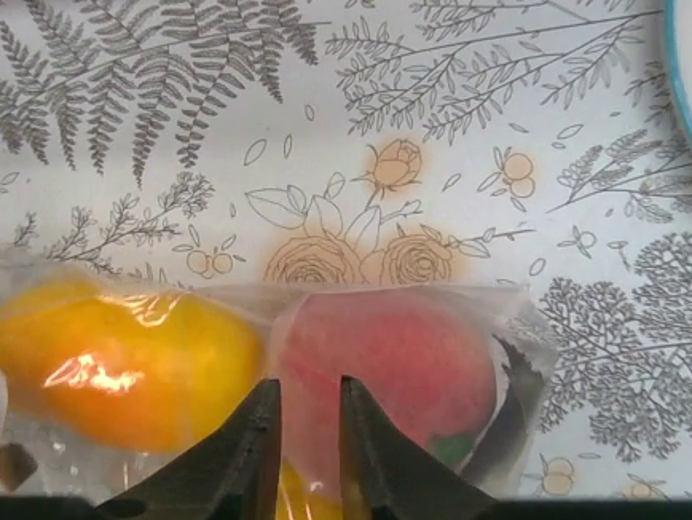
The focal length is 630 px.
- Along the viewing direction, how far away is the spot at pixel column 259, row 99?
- 249 mm
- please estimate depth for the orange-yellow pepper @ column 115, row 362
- 199 mm
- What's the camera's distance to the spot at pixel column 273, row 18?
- 248 mm
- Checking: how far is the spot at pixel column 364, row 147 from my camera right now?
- 244 mm
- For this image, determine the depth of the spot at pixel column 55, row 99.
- 260 mm
